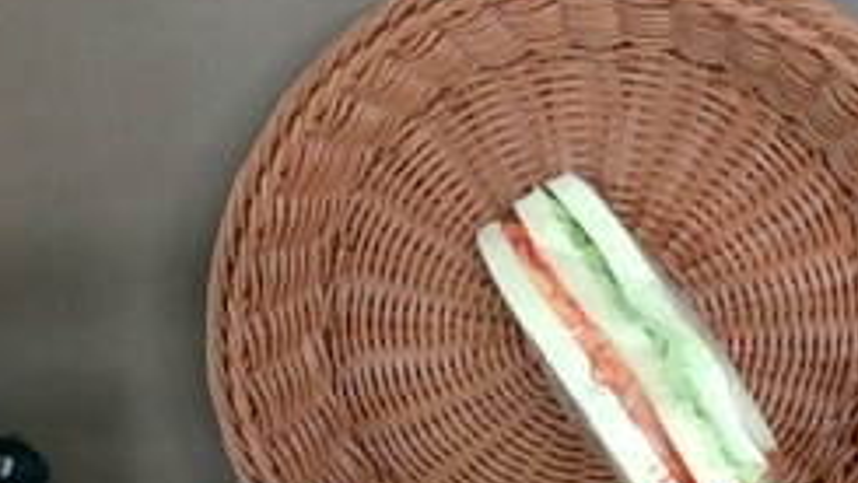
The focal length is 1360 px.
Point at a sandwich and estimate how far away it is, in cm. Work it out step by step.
Position in the image: (656, 393)
Opposite edges: (578, 415), (701, 328)
Apparent span = √((701 - 578)² + (415 - 328)²) = 151 px
Real span ≈ 5.2 cm
Depth = focal length × real span / apparent span = 1360 × 5.2 / 151 = 46.8 cm
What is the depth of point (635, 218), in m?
0.528
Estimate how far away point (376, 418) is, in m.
0.558
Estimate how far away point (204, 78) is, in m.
0.531
